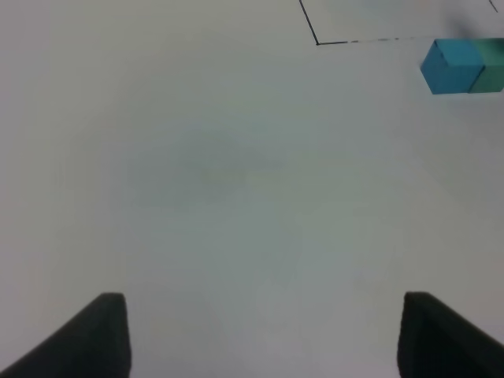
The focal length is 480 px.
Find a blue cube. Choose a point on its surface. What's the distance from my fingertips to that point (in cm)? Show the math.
Where the fingertips would meet: at (269, 308), depth ~ 12.4 cm
Blue cube: at (451, 67), depth ~ 43.9 cm
Forward = object depth - fingertip depth = 43.9 - 12.4 = 31.5 cm
Right of the fingertips ~ 17.5 cm
Down from the fingertips ~ -14.4 cm
Straight-line distance = sqrt(forward**2 + right**2 + down**2) = sqrt(31.5**2 + 17.5**2 + (-14.4)**2) = 38.8 cm
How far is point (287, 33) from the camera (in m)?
0.524
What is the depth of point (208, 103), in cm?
45.0
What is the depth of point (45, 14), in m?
0.506
